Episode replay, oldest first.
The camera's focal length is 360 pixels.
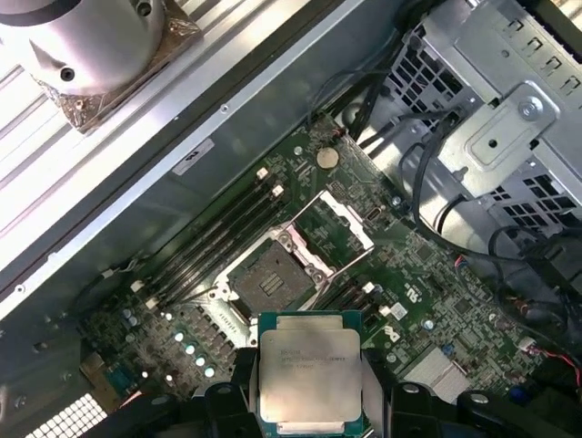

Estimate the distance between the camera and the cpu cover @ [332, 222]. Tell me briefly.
Roughly 32.9 cm.
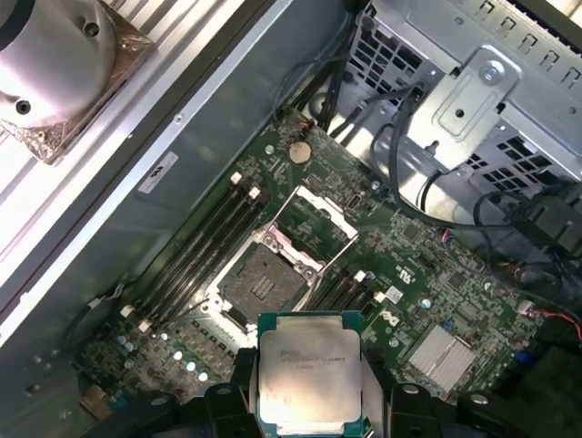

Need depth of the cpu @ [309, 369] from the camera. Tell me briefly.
That's 15.2 cm.
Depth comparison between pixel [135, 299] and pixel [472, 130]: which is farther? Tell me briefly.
My answer is pixel [135, 299].
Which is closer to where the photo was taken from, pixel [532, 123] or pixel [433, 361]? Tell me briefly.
I'd say pixel [532, 123].
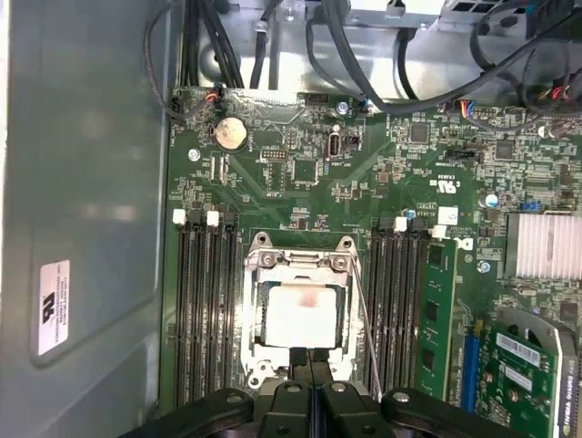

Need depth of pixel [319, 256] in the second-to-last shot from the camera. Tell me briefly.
About 32.2 cm.
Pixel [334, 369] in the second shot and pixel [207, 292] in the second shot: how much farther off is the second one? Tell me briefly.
16.8 cm, approximately.
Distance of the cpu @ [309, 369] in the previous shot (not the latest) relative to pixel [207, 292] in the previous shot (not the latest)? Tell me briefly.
Looks like 18.6 cm.
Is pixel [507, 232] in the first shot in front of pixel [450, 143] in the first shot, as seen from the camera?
No.
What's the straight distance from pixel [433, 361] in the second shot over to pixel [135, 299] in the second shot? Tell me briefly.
roughly 26.5 cm
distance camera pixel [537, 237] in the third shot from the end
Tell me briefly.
Close to 31.5 cm.
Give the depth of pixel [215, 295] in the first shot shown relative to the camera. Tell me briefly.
About 32.6 cm.
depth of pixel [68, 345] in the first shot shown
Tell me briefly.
The depth is 26.6 cm.
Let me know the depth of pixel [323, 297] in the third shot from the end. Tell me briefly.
32.4 cm, roughly.
